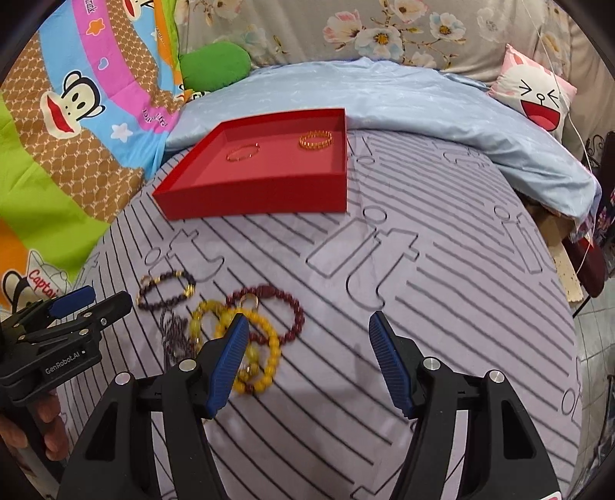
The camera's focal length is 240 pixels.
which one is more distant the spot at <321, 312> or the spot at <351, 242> The spot at <351, 242>.
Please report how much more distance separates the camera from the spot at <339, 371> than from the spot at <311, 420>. 0.020 m.
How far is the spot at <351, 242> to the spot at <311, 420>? 0.157 m.
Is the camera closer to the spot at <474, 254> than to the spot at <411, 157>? Yes.
